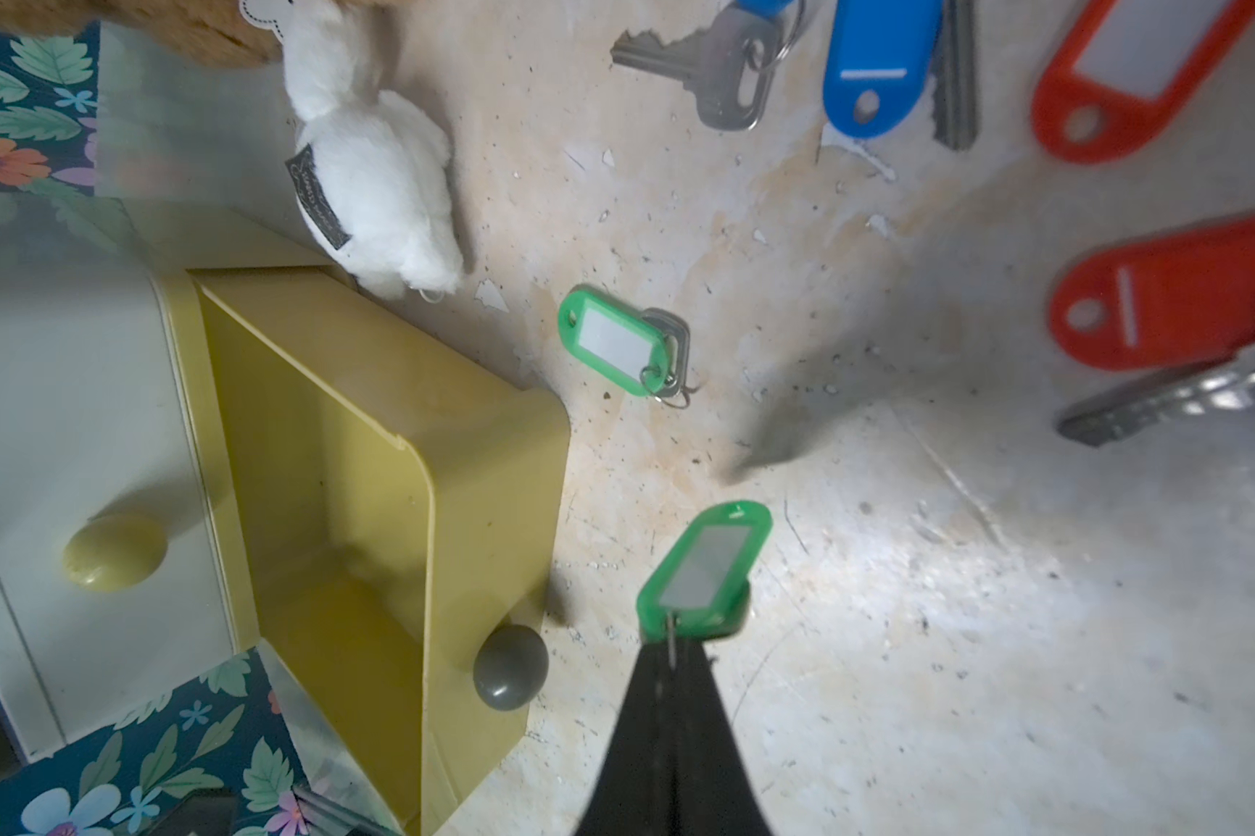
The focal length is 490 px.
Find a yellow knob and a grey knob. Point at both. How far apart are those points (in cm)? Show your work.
Yellow knob: at (114, 552), depth ≈ 19.2 cm
Grey knob: at (510, 668), depth ≈ 18.5 cm
Difference in the image plane ≈ 16.3 cm
Depth difference = 19.2 - 18.5 = 0.7 cm
Straight-line distance = √(difference in the image plane² + depth difference²) = √(16.3² + 0.7²) = 16.3 cm
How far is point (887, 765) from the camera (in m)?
0.144
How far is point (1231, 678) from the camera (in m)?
0.097
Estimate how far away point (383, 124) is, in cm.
16.8
